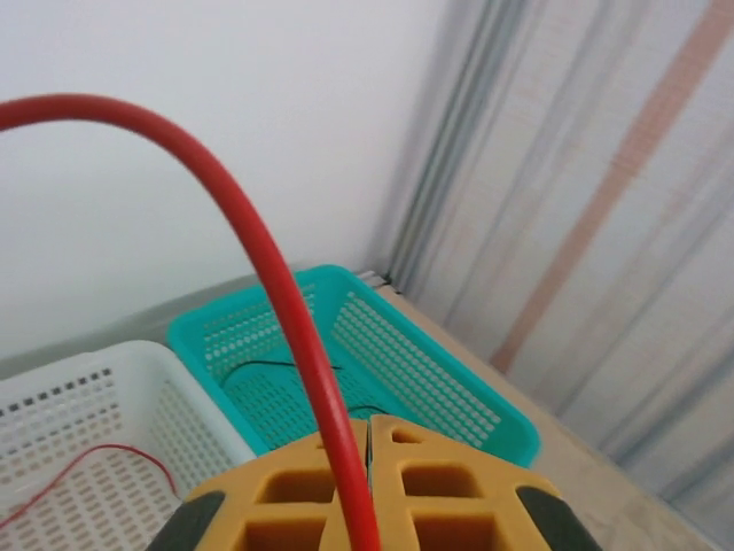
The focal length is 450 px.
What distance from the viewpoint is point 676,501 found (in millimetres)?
633

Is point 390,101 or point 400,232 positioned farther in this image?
point 400,232

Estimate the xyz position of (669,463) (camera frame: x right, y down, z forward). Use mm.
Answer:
(434, 269, 626)

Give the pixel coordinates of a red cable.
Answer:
[275, 287]

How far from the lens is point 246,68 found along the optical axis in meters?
0.47

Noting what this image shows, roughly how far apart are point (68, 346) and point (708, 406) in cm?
80.4

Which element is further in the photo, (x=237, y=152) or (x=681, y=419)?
(x=681, y=419)

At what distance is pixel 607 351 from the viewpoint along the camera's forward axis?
2.117ft

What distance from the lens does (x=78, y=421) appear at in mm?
422

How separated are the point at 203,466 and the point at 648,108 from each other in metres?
0.63

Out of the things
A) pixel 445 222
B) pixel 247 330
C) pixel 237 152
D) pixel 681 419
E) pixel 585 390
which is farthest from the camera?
pixel 445 222

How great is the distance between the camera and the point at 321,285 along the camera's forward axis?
62.1 centimetres

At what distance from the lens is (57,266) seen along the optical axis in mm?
452

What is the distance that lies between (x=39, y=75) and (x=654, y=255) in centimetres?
68.4

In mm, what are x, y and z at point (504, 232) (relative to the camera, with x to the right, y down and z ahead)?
(224, -63, 705)

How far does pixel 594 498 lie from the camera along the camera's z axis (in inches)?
22.06

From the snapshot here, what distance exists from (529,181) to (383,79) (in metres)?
0.26

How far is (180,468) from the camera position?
428mm
